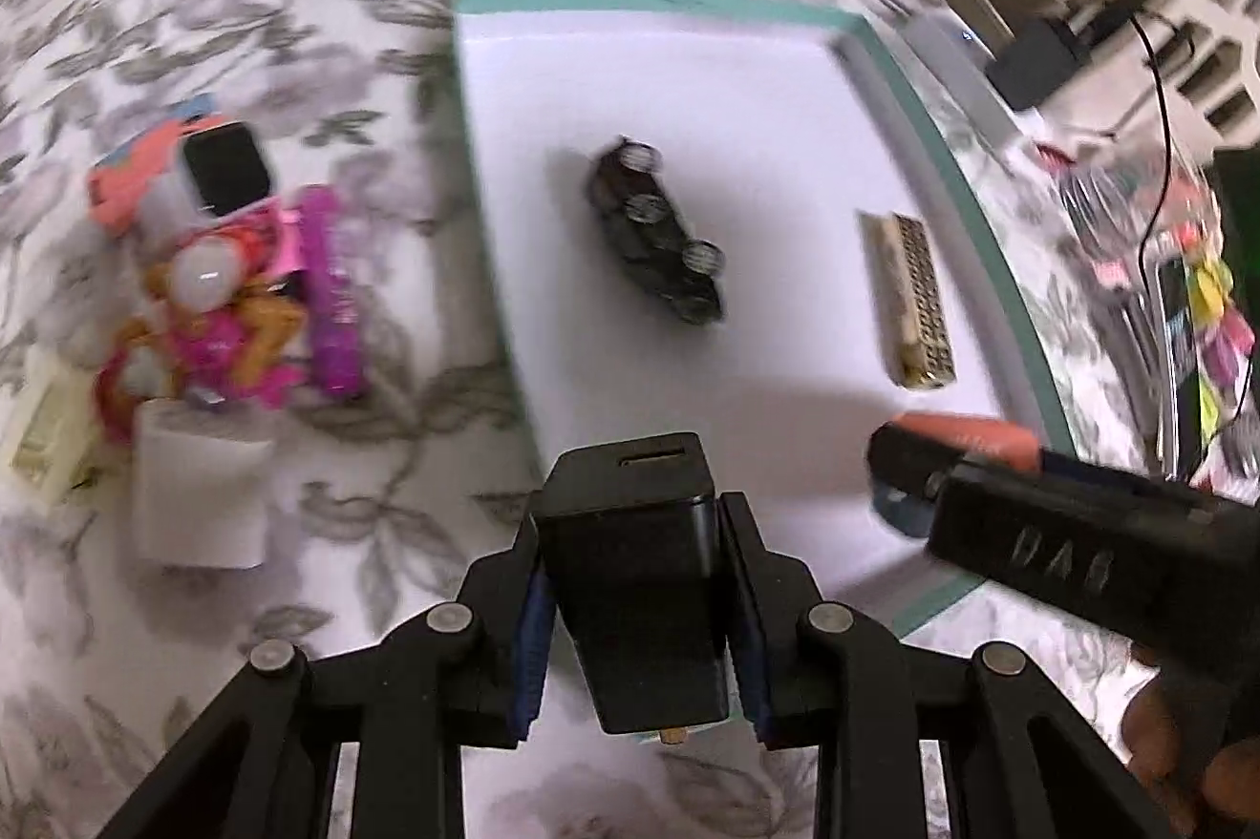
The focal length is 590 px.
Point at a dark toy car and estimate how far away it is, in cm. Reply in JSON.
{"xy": [656, 243], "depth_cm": 19.2}
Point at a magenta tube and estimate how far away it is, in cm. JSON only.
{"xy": [334, 296], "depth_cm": 17.6}
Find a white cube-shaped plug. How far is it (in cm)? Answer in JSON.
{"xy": [201, 496], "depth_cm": 12.8}
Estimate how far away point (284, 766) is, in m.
0.047
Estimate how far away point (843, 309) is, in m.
0.238
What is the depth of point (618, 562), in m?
0.088
